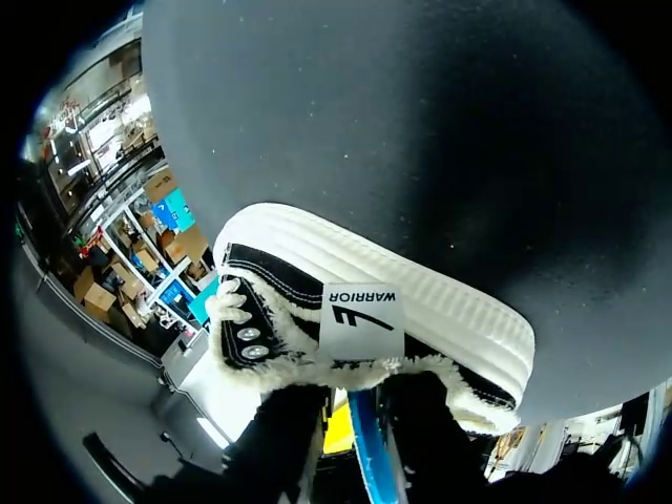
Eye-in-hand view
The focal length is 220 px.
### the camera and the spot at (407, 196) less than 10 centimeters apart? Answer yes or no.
yes

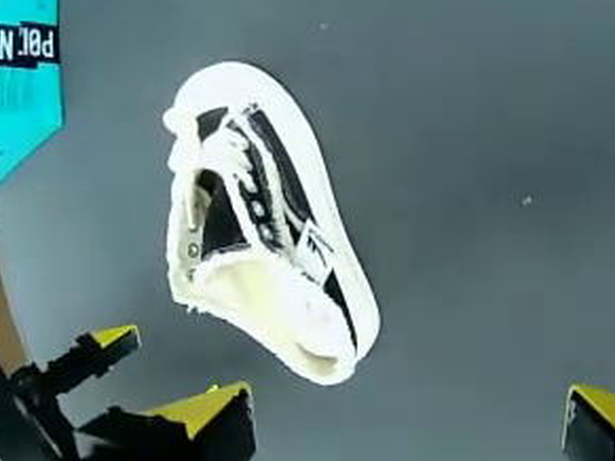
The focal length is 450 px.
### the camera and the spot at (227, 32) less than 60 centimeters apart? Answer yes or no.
yes

